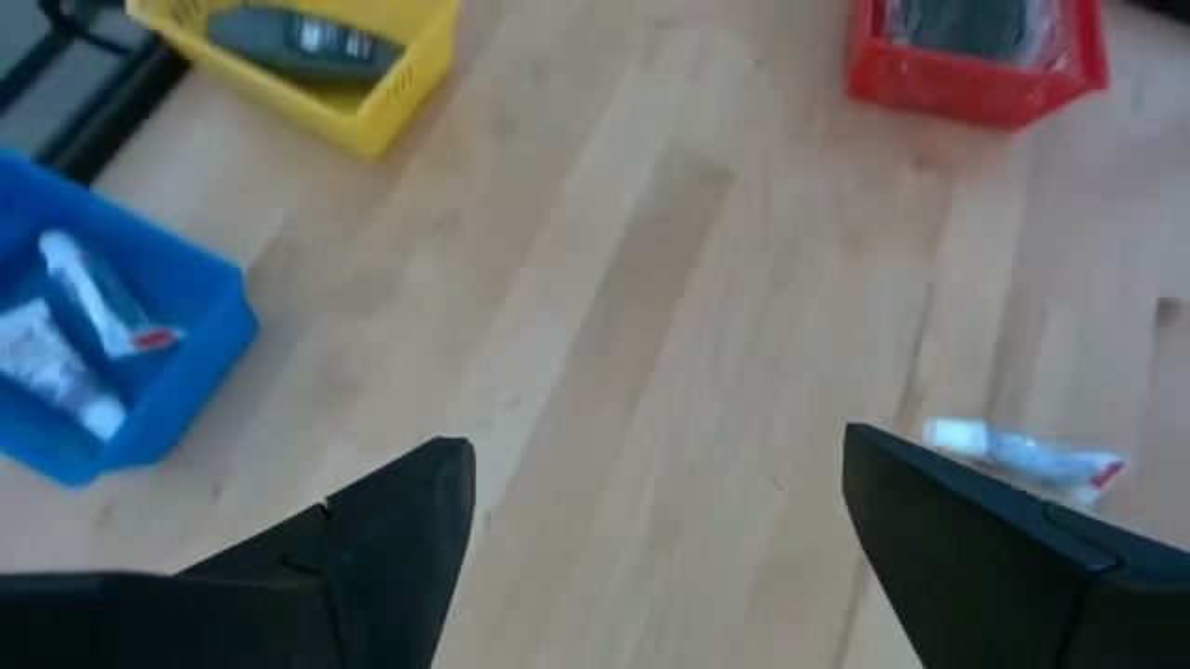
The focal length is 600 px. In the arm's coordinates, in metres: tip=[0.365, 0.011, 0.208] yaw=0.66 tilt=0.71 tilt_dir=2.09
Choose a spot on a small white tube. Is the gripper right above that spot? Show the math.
Small white tube: pixel (43, 365)
Where the gripper would land: (574, 521)
Offset right in the picture ≈ -0.269 m
Offset up in the picture ≈ 0.073 m
Picture right, in the arm's axes = (cos(yaw), sin(yaw)) = (cos(0.66), sin(0.66)) = (0.790, 0.613)
Picture up, in the arm's axes = (-sin(yaw), cos(yaw)) = (-0.613, 0.790)
Move = offset right × picture right + offset up × picture up = -0.269 × (0.790, 0.613) + 0.073 × (-0.613, 0.790) = (-0.257, -0.107) m
New position = tip + move = (0.365, 0.011) + (-0.257, -0.107) = (0.108, -0.096) m
Distance to move = √((-0.257)² + (-0.107)²) = 0.278 m
Lined up (within 0.02 m)? 0.278 ≥ 0.02, so no
